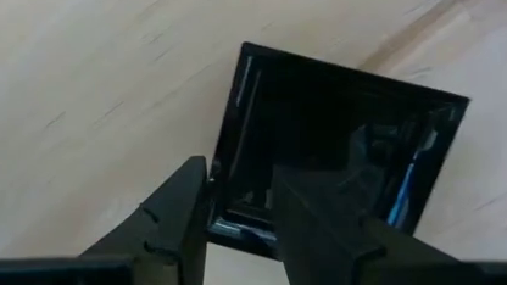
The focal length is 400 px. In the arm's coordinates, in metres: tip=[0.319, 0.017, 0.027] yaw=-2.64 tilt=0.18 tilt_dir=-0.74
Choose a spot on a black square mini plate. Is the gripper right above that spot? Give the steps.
Black square mini plate: pixel (330, 122)
Going straight down, the gripper lands at: (241, 169)
Offset right in the picture ≈ 0.025 m
Offset up in the picture ≈ 0.015 m
Picture right, in the arm's axes = (cos(yaw), sin(yaw)) = (cos(-2.64), sin(-2.64)) = (-0.877, -0.481)
Picture up, in the arm's axes = (-sin(yaw), cos(yaw)) = (0.481, -0.877)
Move = offset right × picture right + offset up × picture up = 0.025 × (-0.877, -0.481) + 0.015 × (0.481, -0.877) = (-0.015, -0.025) m
Goal = tip + move = (0.319, 0.017) + (-0.015, -0.025) = (0.304, -0.008) m
Length of the move = √((-0.015)² + (-0.025)²) = 0.029 m
Lined up (within 0.02 m)? 0.029 ≥ 0.02, so no
